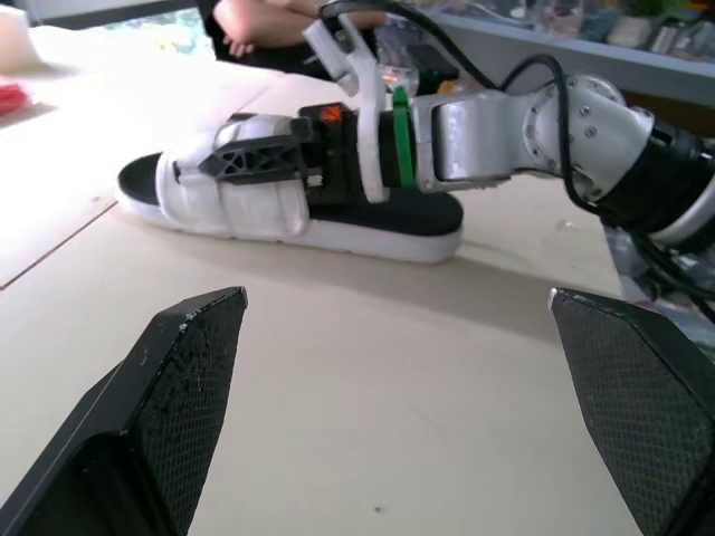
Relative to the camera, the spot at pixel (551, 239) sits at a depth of 335 mm.
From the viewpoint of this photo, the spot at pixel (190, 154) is 259 mm away.
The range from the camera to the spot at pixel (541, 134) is 233 mm.
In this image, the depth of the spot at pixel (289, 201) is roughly 260 mm.
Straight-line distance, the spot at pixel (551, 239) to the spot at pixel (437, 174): 138 mm.
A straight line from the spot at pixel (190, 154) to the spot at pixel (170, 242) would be 57 mm long.
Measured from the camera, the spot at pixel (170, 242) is 275 mm away.
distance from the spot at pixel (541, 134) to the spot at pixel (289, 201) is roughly 144 mm
